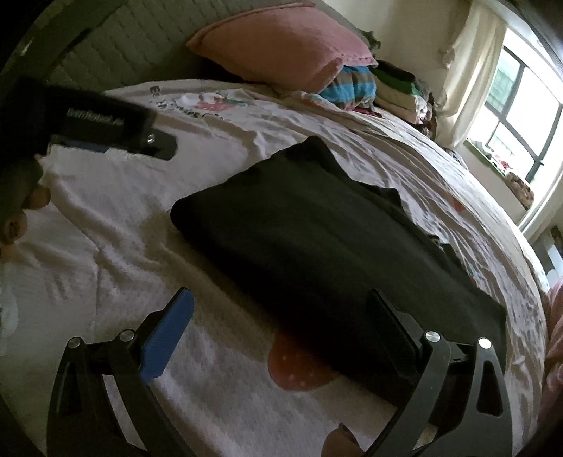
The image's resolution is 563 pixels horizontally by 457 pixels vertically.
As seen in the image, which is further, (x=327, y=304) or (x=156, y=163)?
(x=156, y=163)

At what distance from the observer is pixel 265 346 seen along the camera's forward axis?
121 mm

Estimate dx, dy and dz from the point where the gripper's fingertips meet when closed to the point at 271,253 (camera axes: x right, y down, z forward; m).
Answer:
(-0.007, -0.021, 0.020)

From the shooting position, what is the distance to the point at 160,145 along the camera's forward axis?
0.361 ft

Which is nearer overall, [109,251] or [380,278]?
[109,251]

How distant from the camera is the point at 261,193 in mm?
187

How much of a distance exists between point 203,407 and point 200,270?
0.308 ft

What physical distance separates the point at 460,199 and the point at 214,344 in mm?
699

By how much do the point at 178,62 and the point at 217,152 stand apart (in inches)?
19.90

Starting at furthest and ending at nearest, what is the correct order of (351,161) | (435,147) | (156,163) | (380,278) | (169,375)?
(435,147), (351,161), (156,163), (380,278), (169,375)

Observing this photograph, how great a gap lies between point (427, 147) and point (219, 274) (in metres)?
1.18

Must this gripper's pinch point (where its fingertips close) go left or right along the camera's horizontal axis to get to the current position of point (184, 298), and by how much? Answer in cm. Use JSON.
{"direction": "left", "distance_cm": 4.9}

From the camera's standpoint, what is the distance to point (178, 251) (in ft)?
0.49

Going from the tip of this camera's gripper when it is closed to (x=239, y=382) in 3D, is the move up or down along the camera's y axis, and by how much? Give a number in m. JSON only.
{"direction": "down", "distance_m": 0.051}

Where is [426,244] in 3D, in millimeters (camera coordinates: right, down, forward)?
(193, 18, 237)

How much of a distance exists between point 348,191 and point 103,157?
0.31 metres

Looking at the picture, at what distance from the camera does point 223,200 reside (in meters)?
0.17

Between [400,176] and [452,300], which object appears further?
[400,176]

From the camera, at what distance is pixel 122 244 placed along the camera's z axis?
0.14 m

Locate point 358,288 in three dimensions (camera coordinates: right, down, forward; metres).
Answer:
(0.057, 0.042, 0.148)

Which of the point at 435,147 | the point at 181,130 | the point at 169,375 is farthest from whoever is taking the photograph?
the point at 435,147

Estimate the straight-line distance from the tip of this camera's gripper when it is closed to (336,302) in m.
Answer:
0.04

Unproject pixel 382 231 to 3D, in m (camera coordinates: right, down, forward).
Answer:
(0.113, 0.001, 0.219)

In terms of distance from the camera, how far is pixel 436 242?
245 millimetres

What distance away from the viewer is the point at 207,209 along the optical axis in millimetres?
162

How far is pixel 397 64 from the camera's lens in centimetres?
164.4

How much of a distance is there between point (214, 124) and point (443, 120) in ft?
8.09
